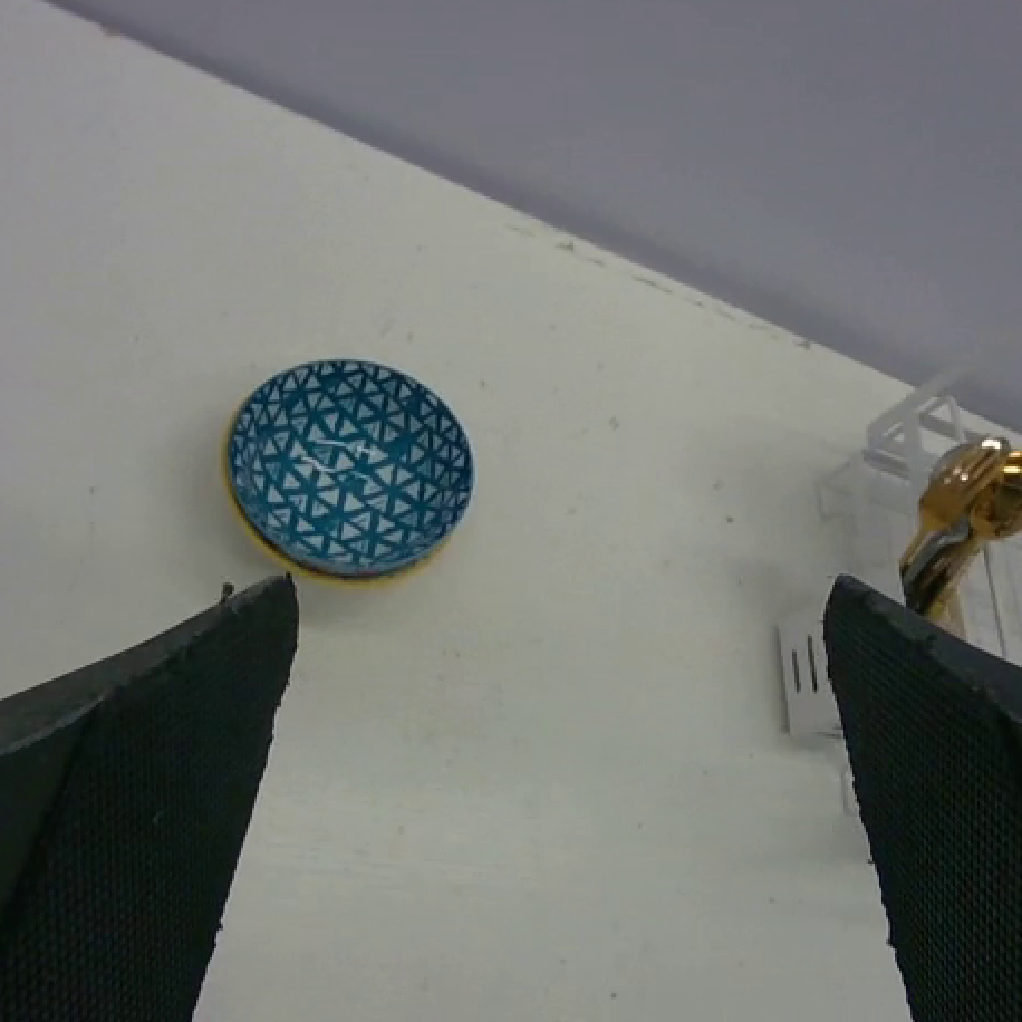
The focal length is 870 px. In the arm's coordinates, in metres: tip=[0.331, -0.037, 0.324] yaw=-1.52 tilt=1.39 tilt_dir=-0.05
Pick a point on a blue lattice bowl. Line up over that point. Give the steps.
Blue lattice bowl: at (349, 458)
Going straight down, the gripper lands at: (242, 855)
Gap right in the picture ≈ 0.014 m
Gap up in the picture ≈ 0.199 m
Picture right, in the arm's axes = (cos(yaw), sin(yaw)) = (cos(-1.52), sin(-1.52)) = (0.051, -0.999)
Picture up, in the arm's axes = (-sin(yaw), cos(yaw)) = (0.999, 0.051)
Move = gap right * picture right + gap up * picture up = 0.014 * (0.051, -0.999) + 0.199 * (0.999, 0.051) = (0.200, -0.004) m
New position = tip + move = (0.331, -0.037) + (0.200, -0.004) = (0.531, -0.041) m
Length of the move = sqrt(0.200^2 + (-0.004)^2) = 0.200 m
Lined up already (within 0.02 m)? 0.200 >= 0.02, so no
